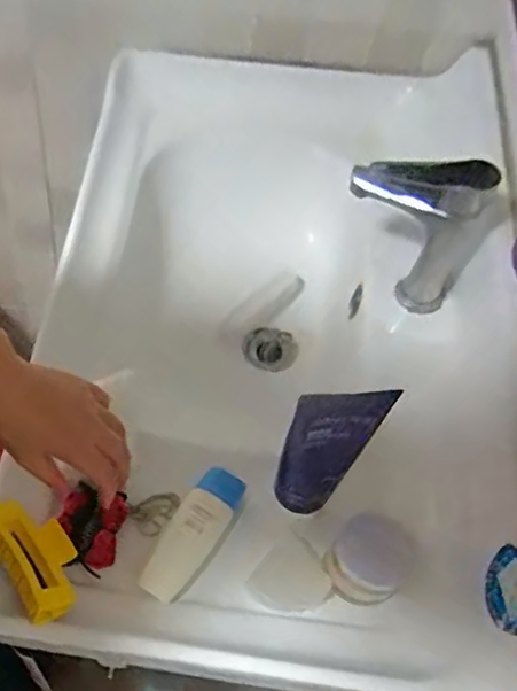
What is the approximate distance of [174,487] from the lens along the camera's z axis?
0.626 metres

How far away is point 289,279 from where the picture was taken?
0.878 m

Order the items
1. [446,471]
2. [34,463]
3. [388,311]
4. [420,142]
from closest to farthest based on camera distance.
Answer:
1. [34,463]
2. [446,471]
3. [388,311]
4. [420,142]

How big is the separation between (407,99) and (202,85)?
10.14 inches

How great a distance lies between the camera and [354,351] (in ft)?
2.753

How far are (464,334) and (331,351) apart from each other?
0.164 m

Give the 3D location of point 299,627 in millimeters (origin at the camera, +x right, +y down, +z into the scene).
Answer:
(35, 246, 542)

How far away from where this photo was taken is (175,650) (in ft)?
1.577

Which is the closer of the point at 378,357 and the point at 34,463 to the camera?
the point at 34,463

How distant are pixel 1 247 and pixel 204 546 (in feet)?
2.527

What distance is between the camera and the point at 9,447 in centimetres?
46.8

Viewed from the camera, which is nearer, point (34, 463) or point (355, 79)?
point (34, 463)

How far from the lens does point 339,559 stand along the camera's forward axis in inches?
21.43

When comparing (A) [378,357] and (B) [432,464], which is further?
(A) [378,357]

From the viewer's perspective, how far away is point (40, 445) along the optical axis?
1.552 feet

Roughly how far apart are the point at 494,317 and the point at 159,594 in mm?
428

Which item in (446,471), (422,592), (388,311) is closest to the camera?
(422,592)

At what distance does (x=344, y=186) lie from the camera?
0.849 meters

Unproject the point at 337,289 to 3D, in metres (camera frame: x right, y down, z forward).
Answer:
(0.084, -0.054, 0.847)

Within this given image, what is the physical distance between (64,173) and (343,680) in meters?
0.870

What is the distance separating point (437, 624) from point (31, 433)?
1.222ft

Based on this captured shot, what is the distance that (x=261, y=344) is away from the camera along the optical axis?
2.886 ft

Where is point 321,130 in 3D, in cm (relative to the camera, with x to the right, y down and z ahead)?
(6.4, -25.3, 92.5)
